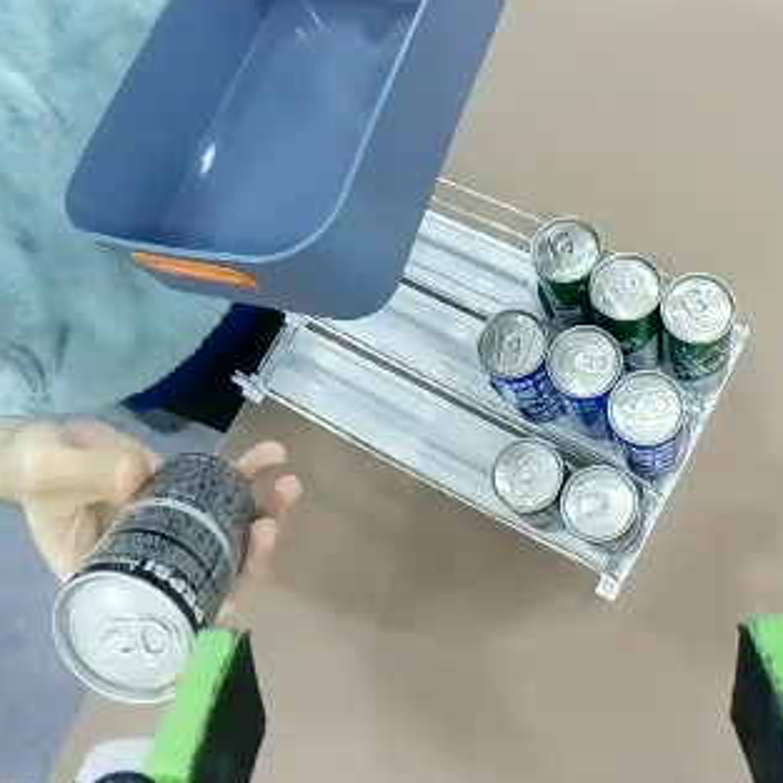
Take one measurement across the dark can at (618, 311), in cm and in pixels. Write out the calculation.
Actual size ≈ 4.5 cm
Endpoints: (594, 311), (659, 311)
Size in pixels = 659 − 594 = 65 px
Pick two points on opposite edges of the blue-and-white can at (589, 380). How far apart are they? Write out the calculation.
Actual size ≈ 4.2 cm
Endpoints: (550, 373), (611, 385)
Size in pixels = √((611 − 550)² + (385 − 373)²) = 62 px
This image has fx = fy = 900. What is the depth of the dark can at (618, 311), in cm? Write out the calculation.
Distance = focal length × actual size ÷ size in pixels = 900 × 4.5 ÷ 65 = 62.3 cm
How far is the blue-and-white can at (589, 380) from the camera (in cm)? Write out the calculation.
Distance = focal length × actual size ÷ size in pixels = 900 × 4.2 ÷ 62 = 61.0 cm
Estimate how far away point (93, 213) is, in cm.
53.0
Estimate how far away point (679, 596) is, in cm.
68.4
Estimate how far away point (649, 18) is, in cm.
84.8
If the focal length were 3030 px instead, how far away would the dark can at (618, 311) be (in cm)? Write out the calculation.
Distance = focal length × actual size ÷ size in pixels = 3030 × 4.5 ÷ 65 = 209.8 cm
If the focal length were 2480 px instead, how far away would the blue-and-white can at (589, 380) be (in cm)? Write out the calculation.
Distance = focal length × actual size ÷ size in pixels = 2480 × 4.2 ÷ 62 = 168.0 cm
